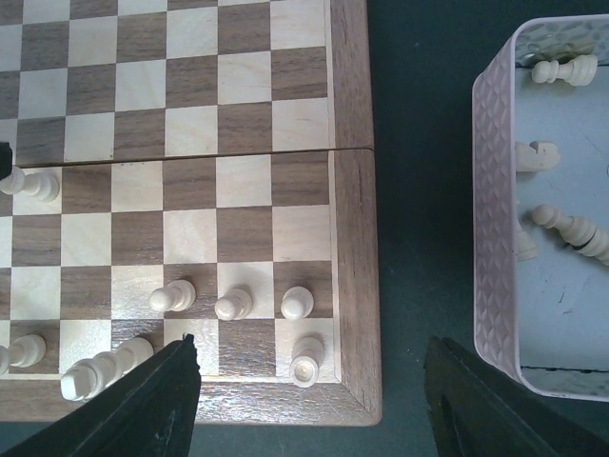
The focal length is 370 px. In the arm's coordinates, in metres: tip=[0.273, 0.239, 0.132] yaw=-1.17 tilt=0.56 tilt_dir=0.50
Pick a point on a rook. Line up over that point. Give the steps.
Rook: at (307, 359)
Where the gripper would land: (322, 314)
Offset right in the picture ≈ -0.006 m
Offset up in the picture ≈ -0.016 m
Picture right, in the arm's axes = (cos(yaw), sin(yaw)) = (cos(-1.17), sin(-1.17)) = (0.390, -0.921)
Picture up, in the arm's axes = (-sin(yaw), cos(yaw)) = (0.921, 0.390)
Move = offset right * picture right + offset up * picture up = -0.006 * (0.390, -0.921) + (-0.016) * (0.921, 0.390) = (-0.017, -0.001) m
Target = tip + move = (0.273, 0.239) + (-0.017, -0.001) = (0.256, 0.238) m
Length of the move = sqrt((-0.017)^2 + (-0.001)^2) = 0.017 m
Lined up already (within 0.02 m)? 0.017 < 0.02, so yes
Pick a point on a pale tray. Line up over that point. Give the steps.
Pale tray: at (494, 220)
Where the gripper would land: (322, 314)
Offset right in the picture ≈ 0.085 m
Offset up in the picture ≈ 0.047 m
Picture right, in the arm's axes = (cos(yaw), sin(yaw)) = (cos(-1.17), sin(-1.17)) = (0.390, -0.921)
Picture up, in the arm's axes = (-sin(yaw), cos(yaw)) = (0.921, 0.390)
Move = offset right * picture right + offset up * picture up = 0.085 * (0.390, -0.921) + 0.047 * (0.921, 0.390) = (0.076, -0.060) m
Target = tip + move = (0.273, 0.239) + (0.076, -0.060) = (0.349, 0.179) m
Length of the move = sqrt(0.076^2 + (-0.060)^2) = 0.097 m
Lined up already (within 0.02 m)? 0.097 >= 0.02, so no
